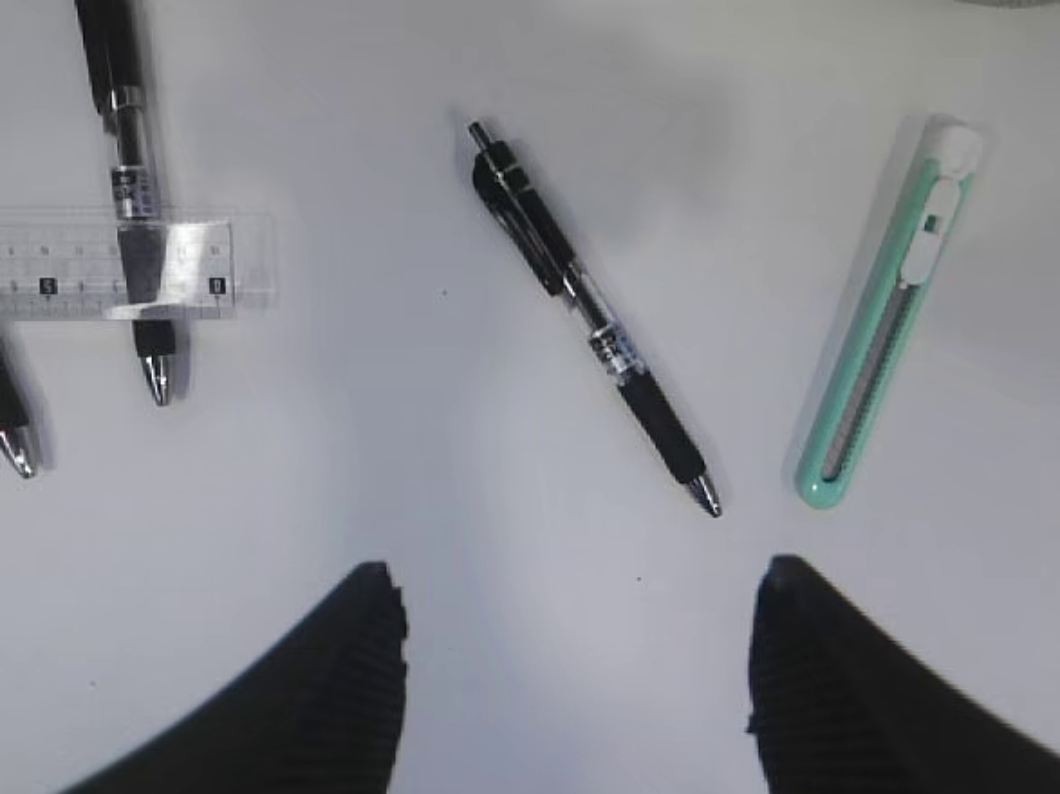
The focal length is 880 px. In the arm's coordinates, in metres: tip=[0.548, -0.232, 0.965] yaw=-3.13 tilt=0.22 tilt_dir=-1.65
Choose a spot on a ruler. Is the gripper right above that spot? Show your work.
Ruler: pixel (73, 269)
Where the gripper would land: (551, 368)
Gap right in the image ≈ -0.145 m
Gap up in the image ≈ 0.032 m
Image right, in the arm's axes = (cos(yaw), sin(yaw)) = (cos(-3.13), sin(-3.13)) = (-1.000, -0.012)
Image up, in the arm's axes = (-sin(yaw), cos(yaw)) = (0.012, -1.000)
Move = gap right × image right + gap up × image up = -0.145 × (-1.000, -0.012) + 0.032 × (0.012, -1.000) = (0.145, -0.030) m
Target = tip + move = (0.548, -0.232) + (0.145, -0.030) = (0.693, -0.262) m
Length of the move = √(0.145² + (-0.030)²) = 0.148 m
Lined up (within 0.02 m)? 0.148 ≥ 0.02, so no
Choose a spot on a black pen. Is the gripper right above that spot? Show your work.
Black pen: pixel (587, 316)
Where the gripper would land: (551, 368)
Gap right in the image ≈ 0.011 m
Gap up in the image ≈ 0.017 m
Image right, in the arm's axes = (cos(yaw), sin(yaw)) = (cos(-3.13), sin(-3.13)) = (-1.000, -0.012)
Image up, in the arm's axes = (-sin(yaw), cos(yaw)) = (0.012, -1.000)
Move = gap right × image right + gap up × image up = 0.011 × (-1.000, -0.012) + 0.017 × (0.012, -1.000) = (-0.011, -0.017) m
Target = tip + move = (0.548, -0.232) + (-0.011, -0.017) = (0.537, -0.249) m
Length of the move = √((-0.011)² + (-0.017)²) = 0.02025 m
Lined up (within 0.02 m)? 0.02025 ≥ 0.02, so no
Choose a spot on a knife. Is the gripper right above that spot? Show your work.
Knife: pixel (885, 345)
Where the gripper would land: (551, 368)
Gap right in the image ≈ 0.107 m
Gap up in the image ≈ 0.008 m
Image right, in the arm's axes = (cos(yaw), sin(yaw)) = (cos(-3.13), sin(-3.13)) = (-1.000, -0.012)
Image up, in the arm's axes = (-sin(yaw), cos(yaw)) = (0.012, -1.000)
Move = gap right × image right + gap up × image up = 0.107 × (-1.000, -0.012) + 0.008 × (0.012, -1.000) = (-0.107, -0.009) m
Target = tip + move = (0.548, -0.232) + (-0.107, -0.009) = (0.441, -0.241) m
Length of the move = √((-0.107)² + (-0.009)²) = 0.107 m
Lined up (within 0.02 m)? 0.107 ≥ 0.02, so no
